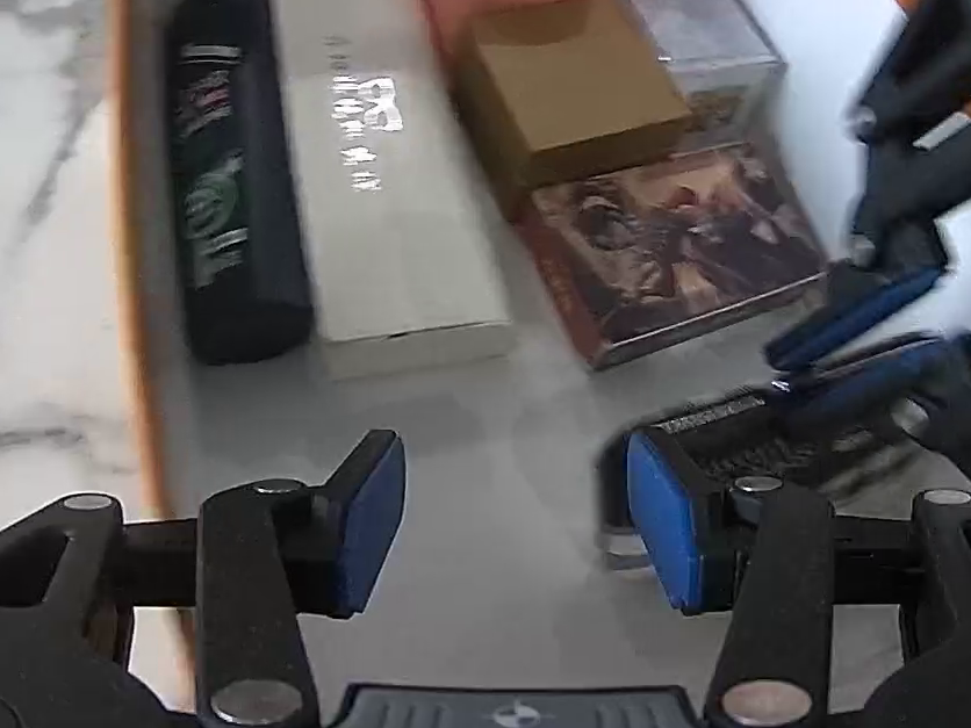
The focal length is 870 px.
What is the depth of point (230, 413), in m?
0.231
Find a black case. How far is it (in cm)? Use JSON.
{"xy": [234, 166], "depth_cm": 24.0}
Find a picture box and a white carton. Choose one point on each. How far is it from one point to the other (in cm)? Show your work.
Picture box: at (675, 253), depth ≈ 26.6 cm
White carton: at (385, 155), depth ≈ 25.6 cm
Offset across the image ≈ 9.3 cm
Depth offset = 26.6 - 25.6 = 1.0 cm
Straight-line distance = √(offset across the image² + depth offset²) = √(9.3² + 1.0²) = 9.4 cm
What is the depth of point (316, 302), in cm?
22.8
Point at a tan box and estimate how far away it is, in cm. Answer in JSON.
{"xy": [570, 91], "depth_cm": 26.4}
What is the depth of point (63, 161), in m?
0.271
